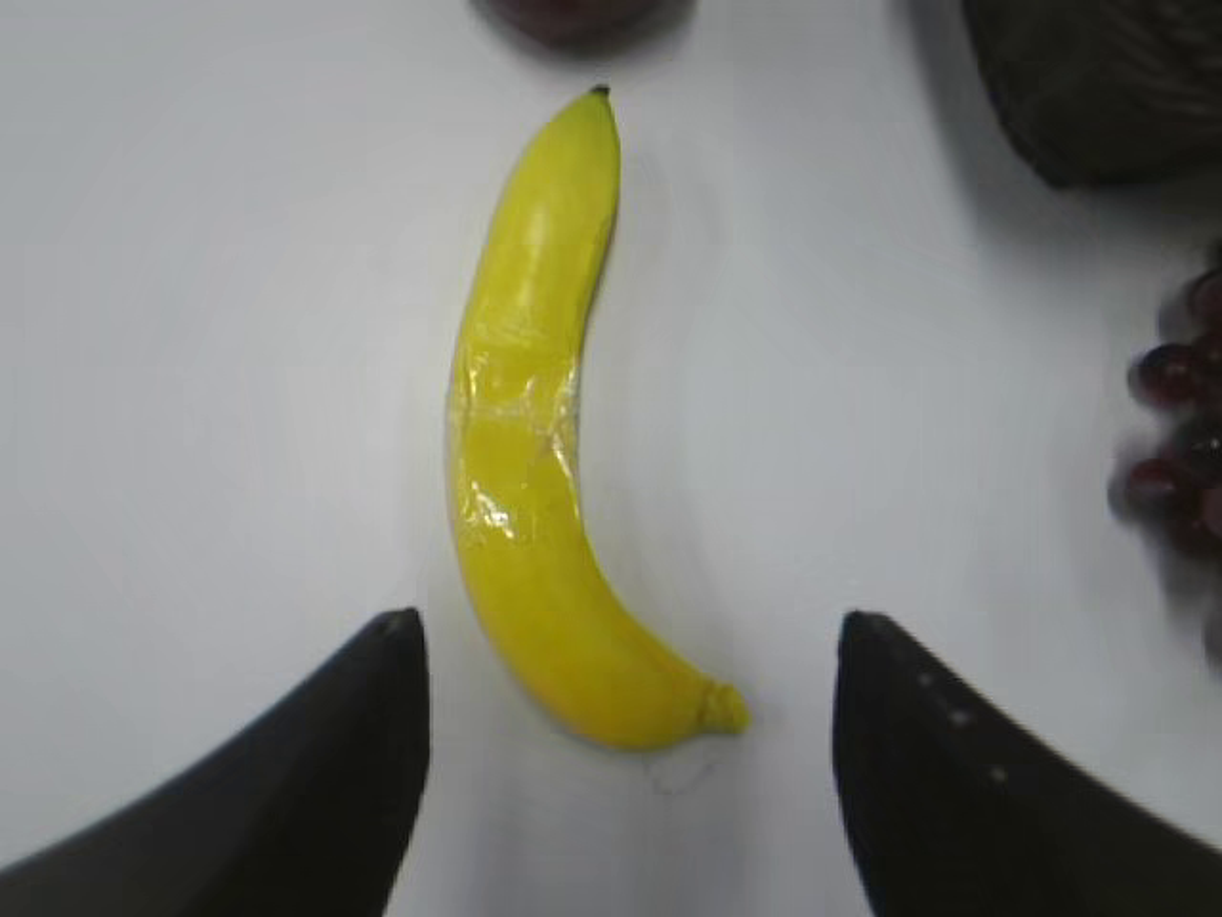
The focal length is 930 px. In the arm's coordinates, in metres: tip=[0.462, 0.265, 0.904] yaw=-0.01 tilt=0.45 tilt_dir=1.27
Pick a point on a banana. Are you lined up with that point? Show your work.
Banana: pixel (608, 679)
Where the gripper would land: (565, 596)
Error right in the image ~ 0.010 m
Error up in the image ~ -0.020 m
Image right, in the arm's axes = (cos(yaw), sin(yaw)) = (cos(-0.01), sin(-0.01)) = (1.000, -0.010)
Image up, in the arm's axes = (-sin(yaw), cos(yaw)) = (0.010, 1.000)
Move = error right * image right + error up * image up = 0.010 * (1.000, -0.010) + (-0.020) * (0.010, 1.000) = (0.010, -0.020) m
New position = tip + move = (0.462, 0.265) + (0.010, -0.020) = (0.472, 0.245) m
Distance to move = sqrt(0.010**2 + (-0.020)**2) = 0.022 m
Lined up (within 0.02 m)? 0.022 >= 0.02, so no
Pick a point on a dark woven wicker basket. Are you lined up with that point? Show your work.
Dark woven wicker basket: pixel (1104, 86)
Where the gripper would land: (565, 596)
Error right in the image ~ 0.123 m
Error up in the image ~ 0.121 m
Image right, in the arm's axes = (cos(yaw), sin(yaw)) = (cos(-0.01), sin(-0.01)) = (1.000, -0.010)
Image up, in the arm's axes = (-sin(yaw), cos(yaw)) = (0.010, 1.000)
Move = error right * image right + error up * image up = 0.123 * (1.000, -0.010) + 0.121 * (0.010, 1.000) = (0.124, 0.120) m
New position = tip + move = (0.462, 0.265) + (0.124, 0.120) = (0.586, 0.385) m
Distance to move = sqrt(0.124**2 + 0.120**2) = 0.173 m
Lined up (within 0.02 m)? 0.173 >= 0.02, so no
